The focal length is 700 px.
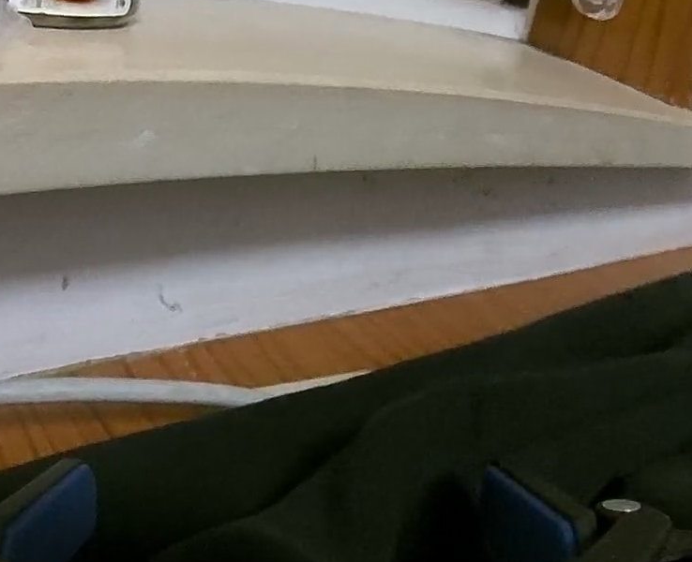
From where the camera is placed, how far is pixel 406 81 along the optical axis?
210 mm

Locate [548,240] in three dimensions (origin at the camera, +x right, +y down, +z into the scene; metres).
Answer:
(0.111, -0.023, 0.374)

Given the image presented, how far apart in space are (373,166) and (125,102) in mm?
82

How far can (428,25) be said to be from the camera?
36.4 centimetres

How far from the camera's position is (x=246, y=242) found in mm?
245

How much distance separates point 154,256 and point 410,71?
103 millimetres

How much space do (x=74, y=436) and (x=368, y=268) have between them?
0.465 feet

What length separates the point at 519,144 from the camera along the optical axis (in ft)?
0.81

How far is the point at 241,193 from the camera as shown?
23.5 cm

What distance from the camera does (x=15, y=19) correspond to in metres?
0.16

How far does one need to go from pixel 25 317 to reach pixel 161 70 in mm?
96

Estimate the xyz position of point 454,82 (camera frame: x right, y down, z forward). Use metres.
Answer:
(0.037, -0.067, 0.229)

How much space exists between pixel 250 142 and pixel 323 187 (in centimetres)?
8.4

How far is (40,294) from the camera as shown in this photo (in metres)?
0.20

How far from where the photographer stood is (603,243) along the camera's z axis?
1.374 feet

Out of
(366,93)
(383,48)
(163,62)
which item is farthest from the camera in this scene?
(383,48)

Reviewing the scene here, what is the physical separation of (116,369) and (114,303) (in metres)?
0.02

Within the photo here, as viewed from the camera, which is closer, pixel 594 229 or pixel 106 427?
pixel 106 427

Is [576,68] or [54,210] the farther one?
[576,68]

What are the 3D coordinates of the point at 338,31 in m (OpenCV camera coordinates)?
(-0.002, -0.097, 0.262)

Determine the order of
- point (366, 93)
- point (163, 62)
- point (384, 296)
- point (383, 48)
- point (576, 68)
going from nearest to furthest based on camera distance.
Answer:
point (163, 62) → point (366, 93) → point (383, 48) → point (384, 296) → point (576, 68)

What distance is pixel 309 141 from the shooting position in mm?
187

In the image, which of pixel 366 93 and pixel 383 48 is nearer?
pixel 366 93
